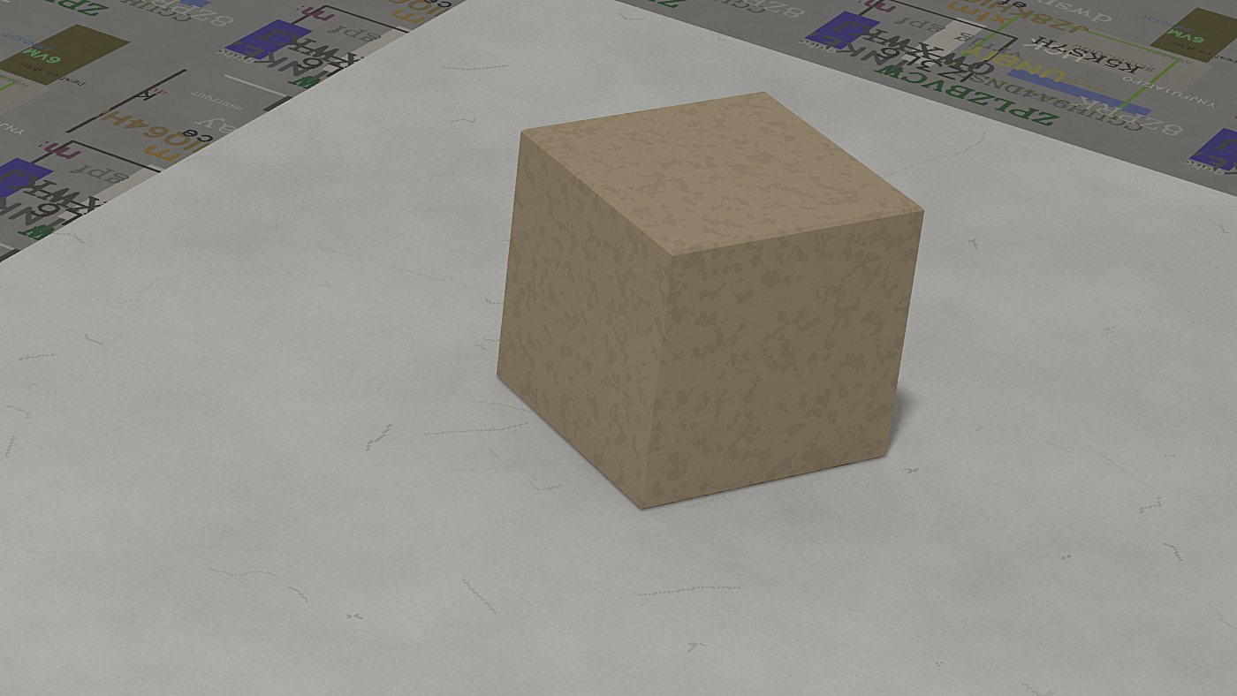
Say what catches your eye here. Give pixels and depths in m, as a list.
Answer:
- box (706, 296): 0.802 m

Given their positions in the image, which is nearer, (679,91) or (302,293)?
(302,293)

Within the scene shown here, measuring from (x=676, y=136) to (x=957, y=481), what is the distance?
0.10 metres

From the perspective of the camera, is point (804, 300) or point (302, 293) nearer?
point (804, 300)

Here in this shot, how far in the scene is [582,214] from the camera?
821 millimetres

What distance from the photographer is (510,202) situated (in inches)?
37.35

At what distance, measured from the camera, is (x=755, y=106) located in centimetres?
86.1

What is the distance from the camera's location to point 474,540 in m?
0.80

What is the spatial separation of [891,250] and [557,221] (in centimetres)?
7.3

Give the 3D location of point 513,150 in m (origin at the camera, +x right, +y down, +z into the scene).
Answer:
(-0.027, -0.051, 0.976)

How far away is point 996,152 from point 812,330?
19.8cm

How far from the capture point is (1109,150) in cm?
292.7

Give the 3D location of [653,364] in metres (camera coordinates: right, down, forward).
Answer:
(0.007, 0.003, 0.806)

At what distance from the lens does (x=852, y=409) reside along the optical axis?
33.09 inches

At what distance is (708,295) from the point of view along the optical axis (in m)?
0.80

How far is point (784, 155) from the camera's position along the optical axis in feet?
2.75

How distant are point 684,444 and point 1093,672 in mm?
102

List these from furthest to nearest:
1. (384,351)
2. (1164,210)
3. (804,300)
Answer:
(1164,210) > (384,351) > (804,300)
